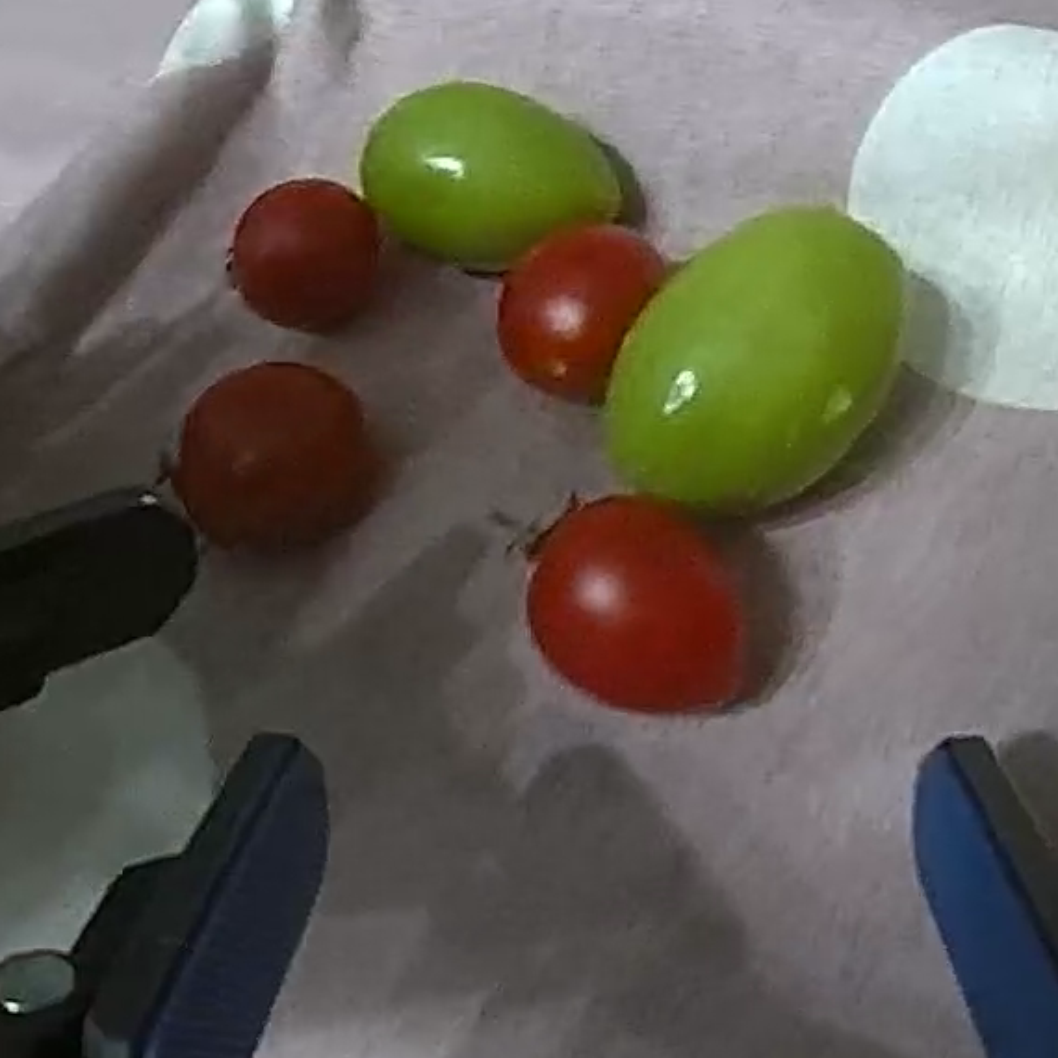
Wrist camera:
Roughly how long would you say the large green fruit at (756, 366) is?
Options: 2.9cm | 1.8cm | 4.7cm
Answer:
4.7cm
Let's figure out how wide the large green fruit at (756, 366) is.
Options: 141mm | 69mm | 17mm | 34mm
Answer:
34mm
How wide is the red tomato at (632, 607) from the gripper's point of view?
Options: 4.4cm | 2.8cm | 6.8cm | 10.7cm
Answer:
2.8cm
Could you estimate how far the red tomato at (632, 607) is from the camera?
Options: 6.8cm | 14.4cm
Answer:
14.4cm
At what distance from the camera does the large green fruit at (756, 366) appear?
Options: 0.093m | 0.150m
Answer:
0.150m
